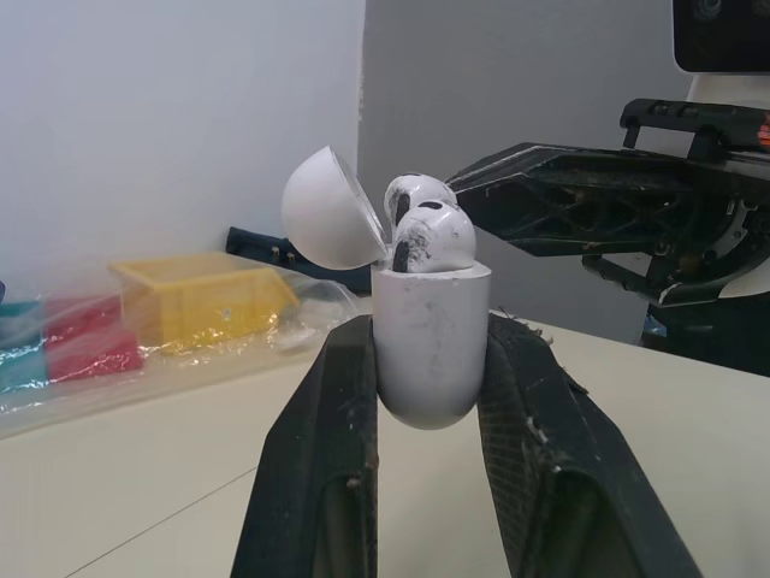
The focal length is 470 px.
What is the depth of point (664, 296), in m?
0.142
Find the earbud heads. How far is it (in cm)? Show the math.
Pixel: (424, 217)
Edge pixels: (394, 236), (474, 236)
Size in the image = 474 - 394 = 80 px
True size ≈ 1.4 cm
Depth = focal length * true size / size in the image = 470 * 1.4 / 80 = 8.2 cm
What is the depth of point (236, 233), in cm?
71.8
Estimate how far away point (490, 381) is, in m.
0.080
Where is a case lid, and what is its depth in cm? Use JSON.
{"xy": [331, 210], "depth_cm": 8.3}
